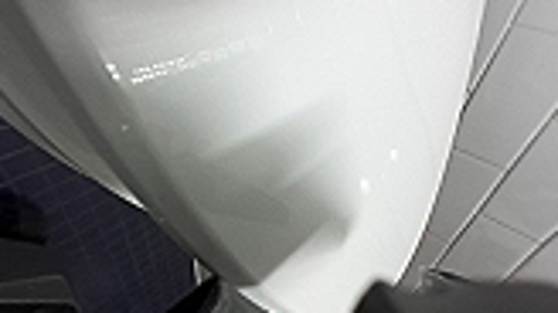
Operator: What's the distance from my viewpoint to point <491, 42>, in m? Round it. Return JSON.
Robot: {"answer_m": 0.34}
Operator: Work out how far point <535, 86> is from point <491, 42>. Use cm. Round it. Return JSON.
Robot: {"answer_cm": 7}
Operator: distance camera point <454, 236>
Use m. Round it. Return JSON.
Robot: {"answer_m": 0.45}
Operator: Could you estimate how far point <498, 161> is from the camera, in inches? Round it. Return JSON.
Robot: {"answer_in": 15}
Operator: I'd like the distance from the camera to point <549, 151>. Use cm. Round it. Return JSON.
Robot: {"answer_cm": 34}
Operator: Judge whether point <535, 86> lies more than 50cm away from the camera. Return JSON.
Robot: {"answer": false}
